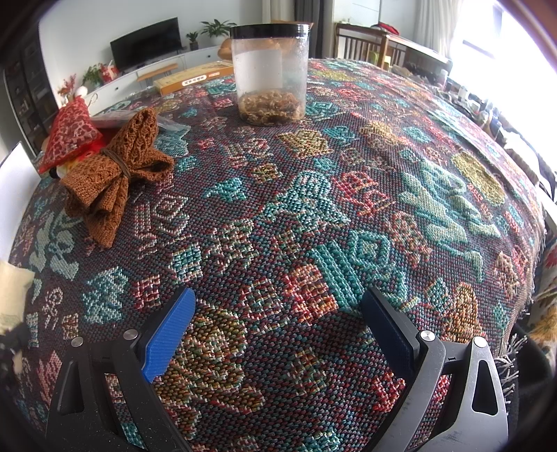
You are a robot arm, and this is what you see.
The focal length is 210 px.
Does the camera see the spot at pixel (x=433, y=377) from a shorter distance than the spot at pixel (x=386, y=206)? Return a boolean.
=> True
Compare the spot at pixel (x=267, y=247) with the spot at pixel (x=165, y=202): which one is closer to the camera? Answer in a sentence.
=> In this photo, of the spot at pixel (x=267, y=247) and the spot at pixel (x=165, y=202), the one closer to the camera is the spot at pixel (x=267, y=247).
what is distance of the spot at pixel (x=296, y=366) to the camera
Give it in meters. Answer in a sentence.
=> The spot at pixel (x=296, y=366) has a depth from the camera of 0.091 m.
